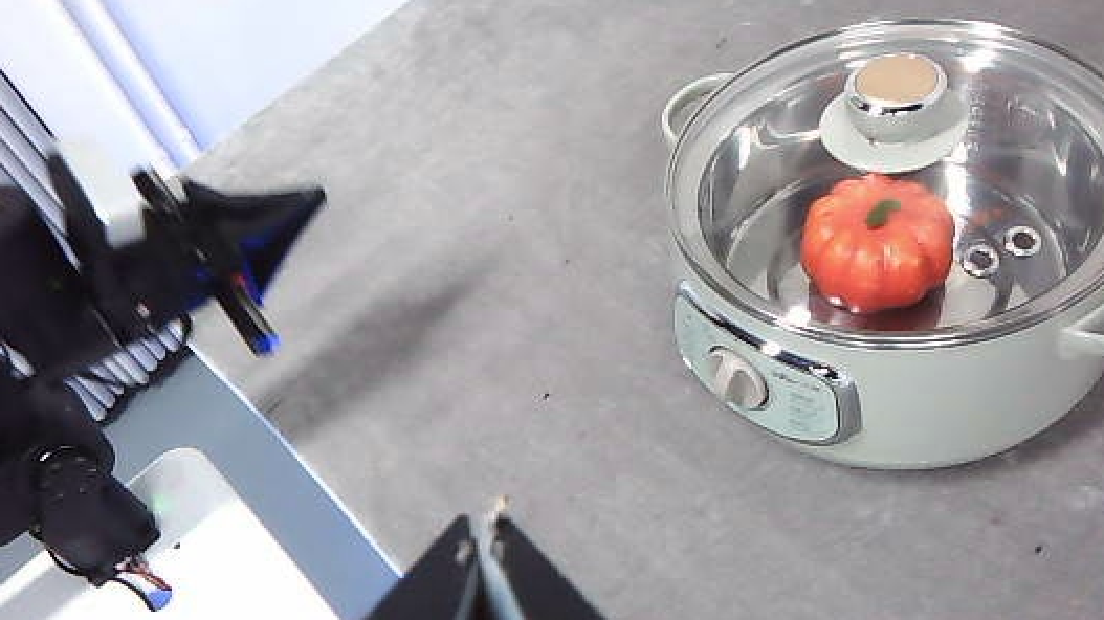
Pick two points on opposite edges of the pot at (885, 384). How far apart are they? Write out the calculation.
True size ≈ 25.5 cm
Edge pixels: (897, 21), (897, 470)
Size in pixels = 470 - 21 = 449 px
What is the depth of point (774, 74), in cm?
56.5
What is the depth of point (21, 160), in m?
1.443
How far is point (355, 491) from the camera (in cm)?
64.0
